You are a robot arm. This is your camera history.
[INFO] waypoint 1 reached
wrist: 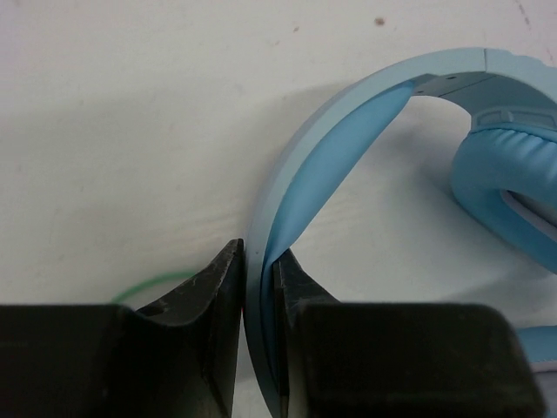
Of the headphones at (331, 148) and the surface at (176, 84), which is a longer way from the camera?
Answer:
surface at (176, 84)
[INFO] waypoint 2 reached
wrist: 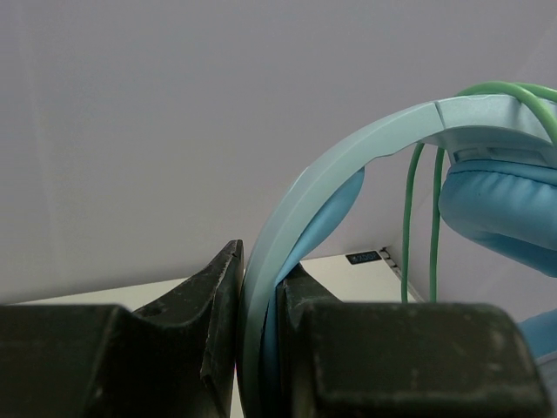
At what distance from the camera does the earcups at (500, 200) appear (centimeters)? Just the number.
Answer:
11.8
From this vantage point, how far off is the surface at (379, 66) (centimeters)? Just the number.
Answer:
54.9
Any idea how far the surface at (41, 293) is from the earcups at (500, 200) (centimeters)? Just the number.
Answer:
69.7
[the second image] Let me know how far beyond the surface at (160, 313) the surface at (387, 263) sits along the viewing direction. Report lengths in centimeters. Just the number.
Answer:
87.1
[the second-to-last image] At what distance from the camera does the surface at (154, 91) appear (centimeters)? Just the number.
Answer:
17.8
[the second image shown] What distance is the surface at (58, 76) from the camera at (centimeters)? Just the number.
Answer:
38.4
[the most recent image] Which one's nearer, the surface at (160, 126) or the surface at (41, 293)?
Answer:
surface at (160, 126)
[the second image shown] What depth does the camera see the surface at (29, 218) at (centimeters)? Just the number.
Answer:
48.8
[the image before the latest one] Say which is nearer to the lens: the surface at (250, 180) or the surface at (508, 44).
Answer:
surface at (250, 180)
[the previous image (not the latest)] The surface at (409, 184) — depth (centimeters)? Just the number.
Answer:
19.6
